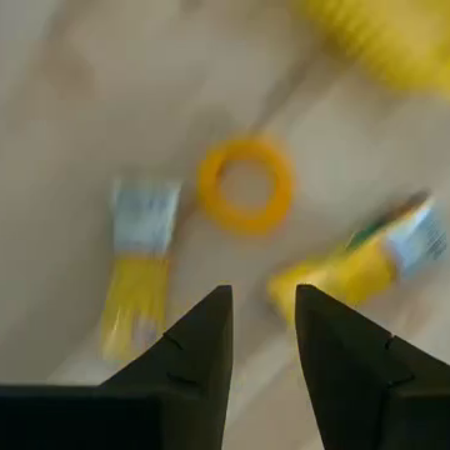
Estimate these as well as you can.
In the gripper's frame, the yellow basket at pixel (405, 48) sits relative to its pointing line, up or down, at 69 mm up.
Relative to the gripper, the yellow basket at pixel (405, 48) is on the right.
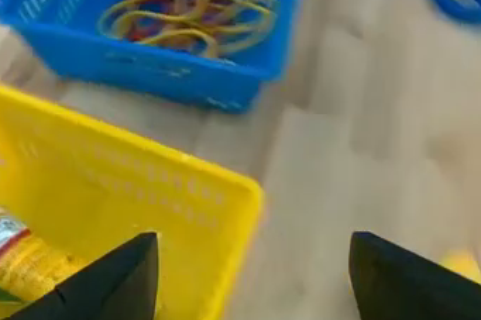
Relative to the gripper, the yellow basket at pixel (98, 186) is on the left.
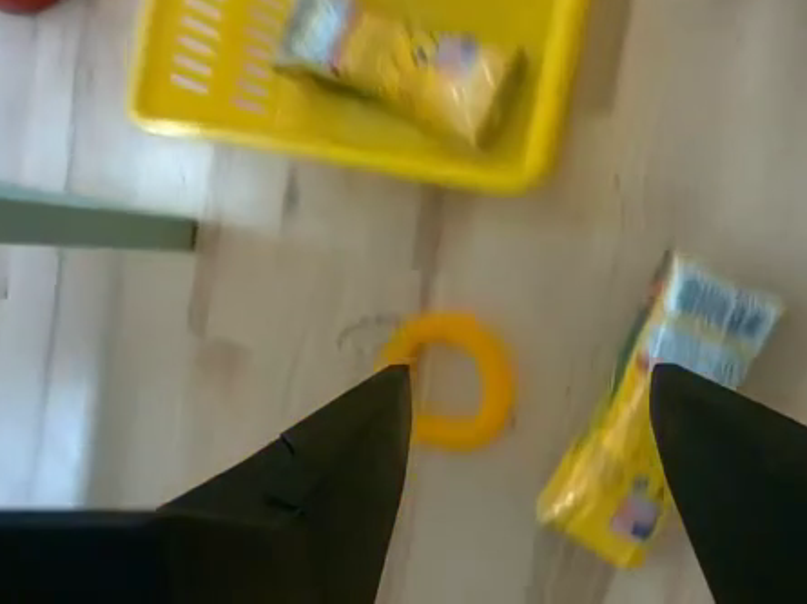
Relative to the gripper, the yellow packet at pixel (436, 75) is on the left.
